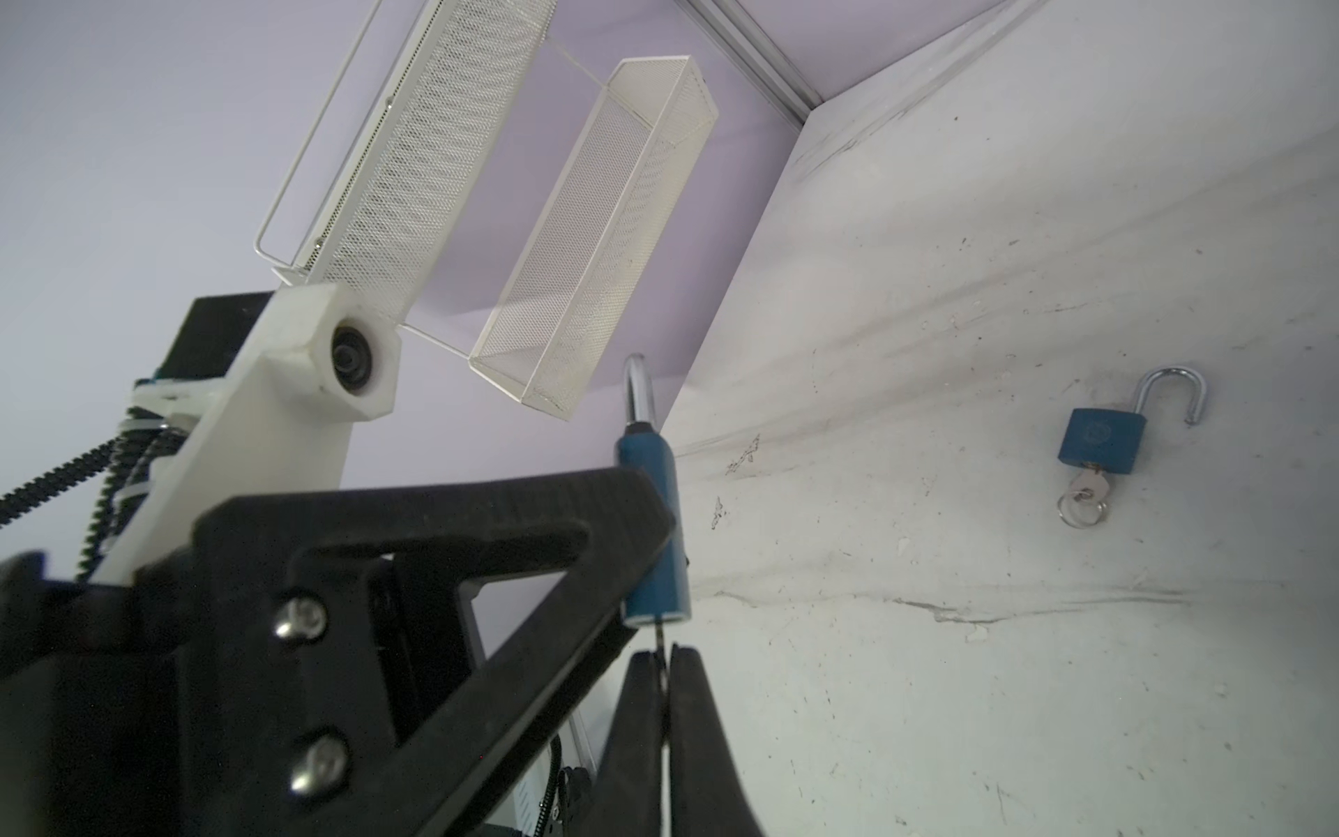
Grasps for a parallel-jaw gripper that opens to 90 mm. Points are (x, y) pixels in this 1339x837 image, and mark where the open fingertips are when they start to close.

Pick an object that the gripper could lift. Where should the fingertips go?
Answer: [[1039, 448], [1173, 469]]

